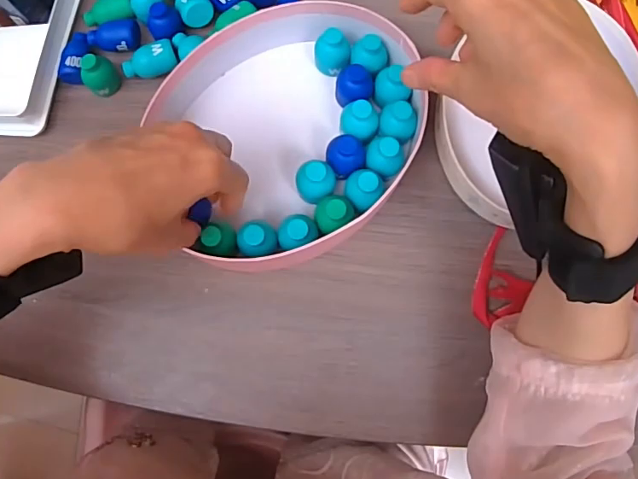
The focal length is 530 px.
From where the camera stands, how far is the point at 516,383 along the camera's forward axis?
0.261 metres

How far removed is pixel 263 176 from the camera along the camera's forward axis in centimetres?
36.6

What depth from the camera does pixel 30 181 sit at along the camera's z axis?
20.5 centimetres

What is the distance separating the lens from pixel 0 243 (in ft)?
0.661

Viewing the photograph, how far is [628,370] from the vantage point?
0.231 m

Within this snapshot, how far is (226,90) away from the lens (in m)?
0.378

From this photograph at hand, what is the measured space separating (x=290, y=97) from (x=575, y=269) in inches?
9.66

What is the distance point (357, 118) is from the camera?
33.7 cm

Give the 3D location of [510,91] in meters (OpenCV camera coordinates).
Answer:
(0.075, -0.055, 0.187)

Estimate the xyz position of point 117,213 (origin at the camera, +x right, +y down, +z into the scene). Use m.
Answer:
(-0.089, -0.012, 0.221)

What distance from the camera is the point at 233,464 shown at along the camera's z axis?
0.450 m

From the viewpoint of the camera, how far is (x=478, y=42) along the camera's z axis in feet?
0.638

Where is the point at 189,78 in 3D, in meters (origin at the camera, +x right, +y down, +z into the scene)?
(-0.087, -0.112, 0.343)
